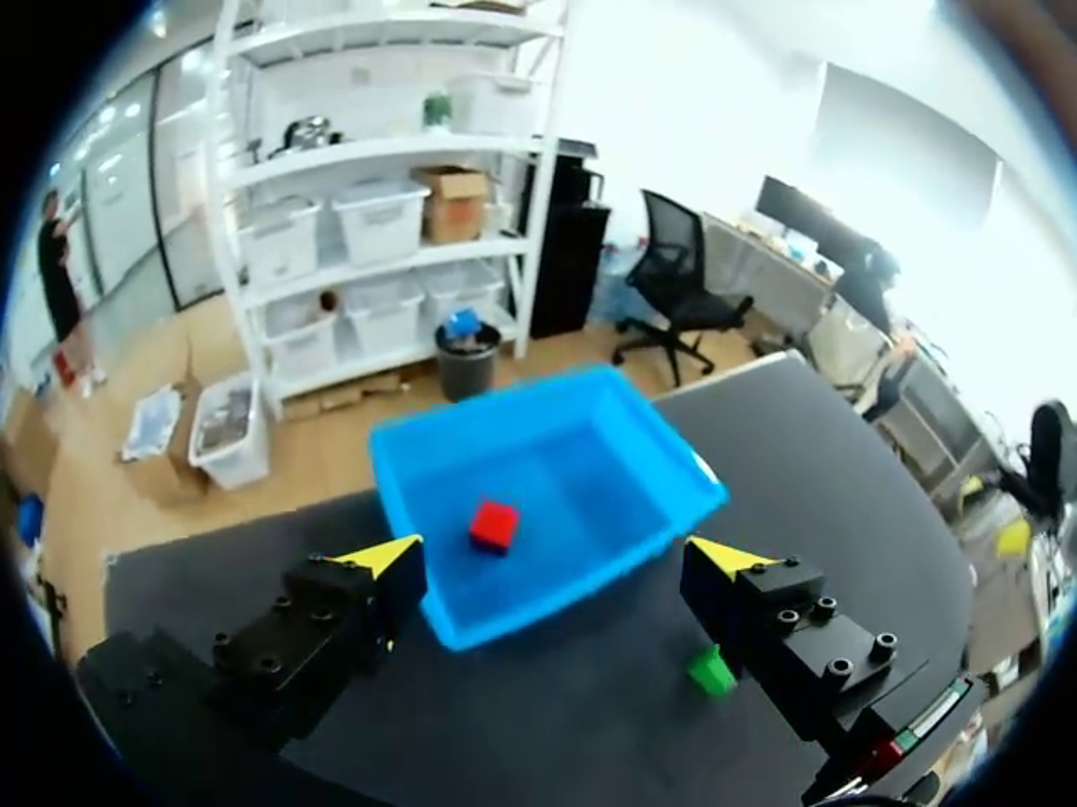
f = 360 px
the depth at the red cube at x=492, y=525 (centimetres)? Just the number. 24.4
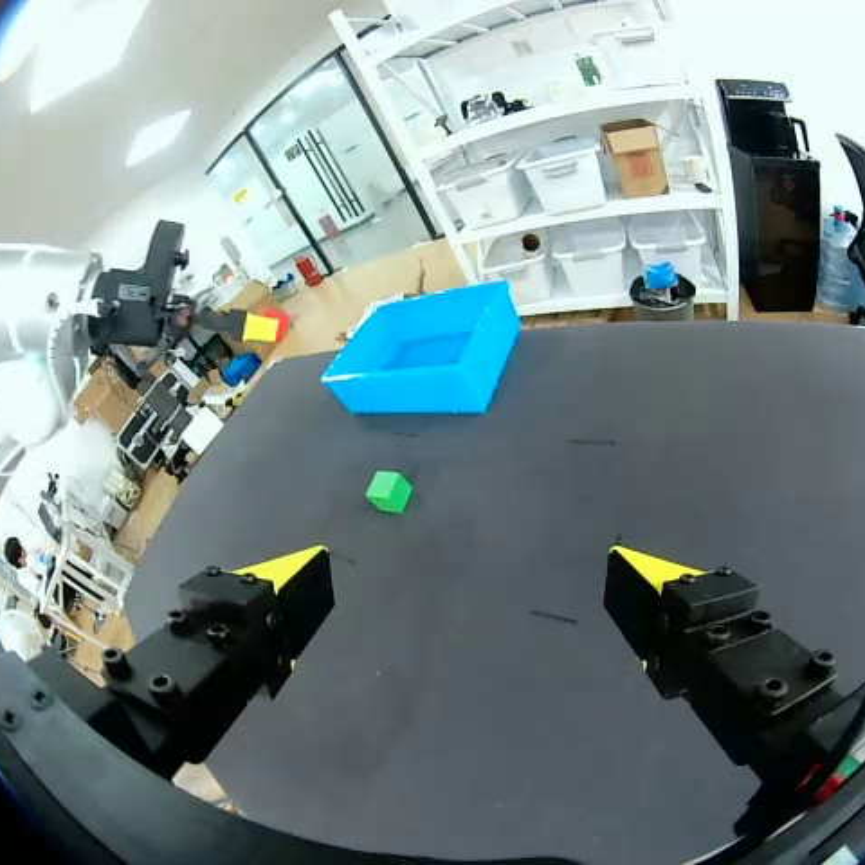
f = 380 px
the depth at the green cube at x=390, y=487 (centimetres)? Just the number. 35.6
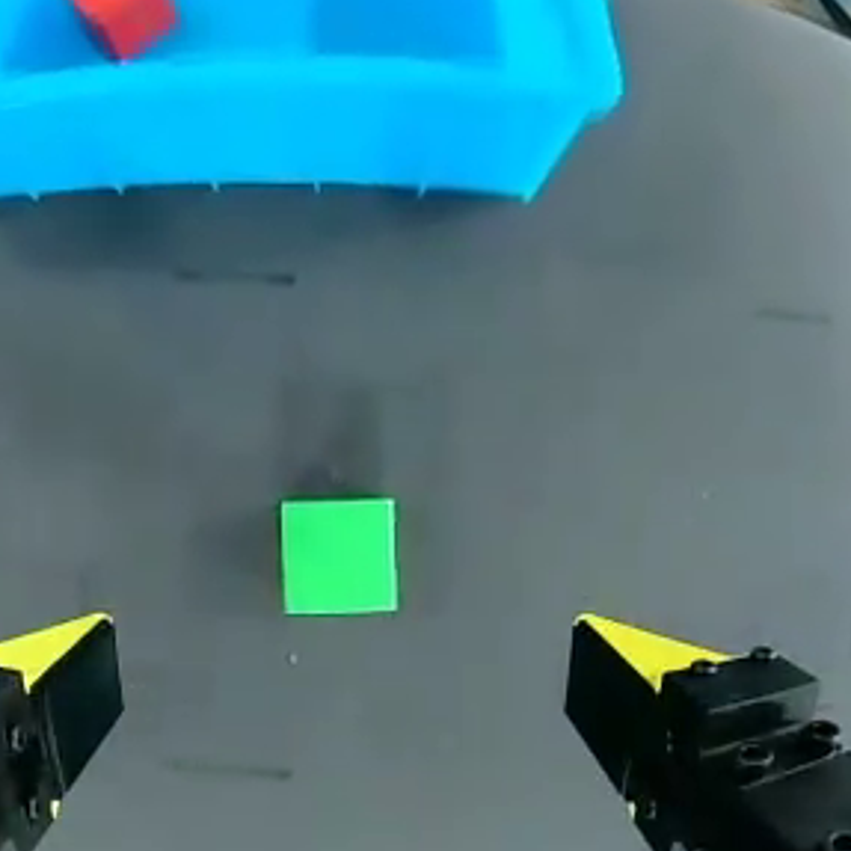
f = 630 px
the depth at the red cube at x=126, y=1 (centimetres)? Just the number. 17.2
